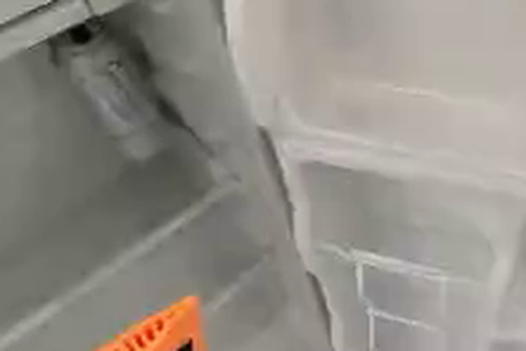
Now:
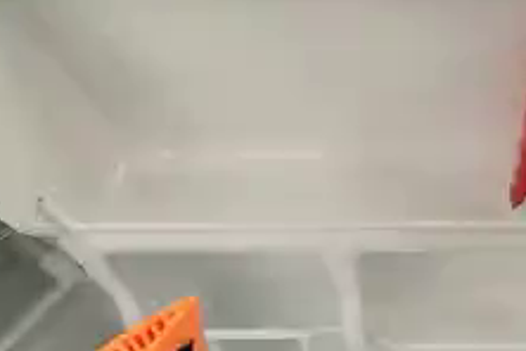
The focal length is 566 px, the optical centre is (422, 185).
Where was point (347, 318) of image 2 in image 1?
[495, 273]
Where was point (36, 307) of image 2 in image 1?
[189, 209]
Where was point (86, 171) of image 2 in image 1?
[313, 82]
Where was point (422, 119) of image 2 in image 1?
out of view
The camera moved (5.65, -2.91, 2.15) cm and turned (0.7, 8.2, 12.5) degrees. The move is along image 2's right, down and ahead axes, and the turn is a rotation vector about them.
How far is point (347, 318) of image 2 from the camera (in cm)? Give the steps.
In image 1: (495, 273)
Lens distortion: small
Corrected for the turn = (495, 273) rotated by (-0.7, -8.2, -12.5) degrees = (432, 270)
Disparity in x = 432 - 347 = 85 px
Pixels from centre = 432 - 422 = 10 px
Depth = (focal length * move right - pixels from centre * move ahead) / disparity = (566 * 5.65 - 10 * 2.15) / 85 = (3197.9 - 21.5) / 85 = 3176.4 / 85 = 37.4 cm
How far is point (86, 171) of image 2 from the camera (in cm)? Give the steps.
In image 1: (313, 82)
Lens distortion: small
Corrected for the turn = (313, 82) rotated by (-0.7, -8.2, -12.5) degrees = (207, 121)
Disparity in x = 207 - 86 = 121 px
Pixels from centre = 207 - 422 = -215 px
Depth = (focal length * move right - pixels from centre * move ahead) / disparity = (566 * 5.65 - (-215) * 2.15) / 121 = (3197.9 - (-462.25)) / 121 = 3660.15 / 121 = 30.2 cm
